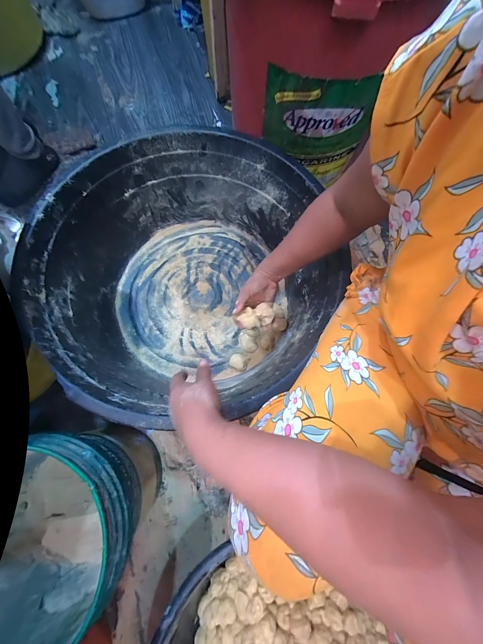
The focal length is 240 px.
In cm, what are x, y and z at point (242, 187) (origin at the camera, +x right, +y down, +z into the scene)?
(0.3, -38.9, 69.2)

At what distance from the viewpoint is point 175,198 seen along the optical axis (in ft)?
2.45

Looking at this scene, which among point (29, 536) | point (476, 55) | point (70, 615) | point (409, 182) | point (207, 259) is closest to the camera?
point (476, 55)

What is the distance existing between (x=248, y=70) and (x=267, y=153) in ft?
0.56

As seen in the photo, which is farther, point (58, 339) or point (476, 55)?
point (58, 339)

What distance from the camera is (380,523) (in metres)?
0.16

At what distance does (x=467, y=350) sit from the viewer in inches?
7.26

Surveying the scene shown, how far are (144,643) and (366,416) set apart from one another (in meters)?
0.75

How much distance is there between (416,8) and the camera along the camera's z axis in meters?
0.38

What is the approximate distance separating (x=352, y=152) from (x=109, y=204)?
0.67m

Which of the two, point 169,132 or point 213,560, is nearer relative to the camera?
point 213,560

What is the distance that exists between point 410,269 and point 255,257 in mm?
623

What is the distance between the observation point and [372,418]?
254mm

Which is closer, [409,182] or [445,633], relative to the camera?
[445,633]

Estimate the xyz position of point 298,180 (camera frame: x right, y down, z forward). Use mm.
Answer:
(137, -341, 580)

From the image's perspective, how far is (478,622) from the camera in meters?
0.12

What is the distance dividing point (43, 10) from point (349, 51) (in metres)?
1.75

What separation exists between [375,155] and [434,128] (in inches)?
2.35

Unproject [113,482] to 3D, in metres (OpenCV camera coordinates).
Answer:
(-0.202, 0.252, 0.377)

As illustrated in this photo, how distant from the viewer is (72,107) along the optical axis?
1.02m

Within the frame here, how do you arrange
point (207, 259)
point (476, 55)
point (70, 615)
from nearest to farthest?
1. point (476, 55)
2. point (70, 615)
3. point (207, 259)

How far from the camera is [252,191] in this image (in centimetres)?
68.8

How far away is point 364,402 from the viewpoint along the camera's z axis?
261 millimetres
